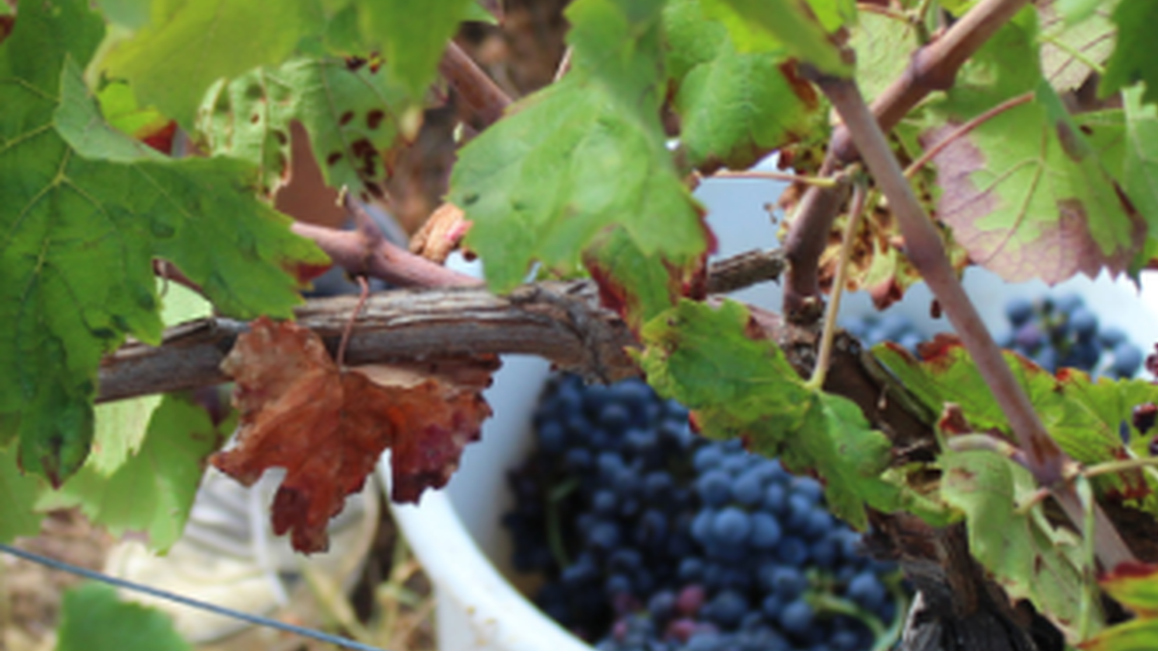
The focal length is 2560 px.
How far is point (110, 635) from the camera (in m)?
1.380
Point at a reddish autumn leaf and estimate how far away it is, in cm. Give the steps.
Location: (344, 425)
Edges: (239, 428), (481, 425)
Size in pixels = √((481 - 239)² + (428 - 425)²) = 242 px
True size ≈ 7.4 cm
Depth = focal length × true size / size in pixels = 2560 × 7.4 / 242 = 78.3 cm
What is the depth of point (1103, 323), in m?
1.431
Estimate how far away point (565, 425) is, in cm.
140.7
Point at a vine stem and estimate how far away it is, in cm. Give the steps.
Location: (963, 313)
Edges: (820, 75), (1110, 568)
Size in pixels = √((1110 - 820)² + (568 - 75)²) = 572 px
True size ≈ 14.8 cm
Depth = focal length × true size / size in pixels = 2560 × 14.8 / 572 = 66.2 cm
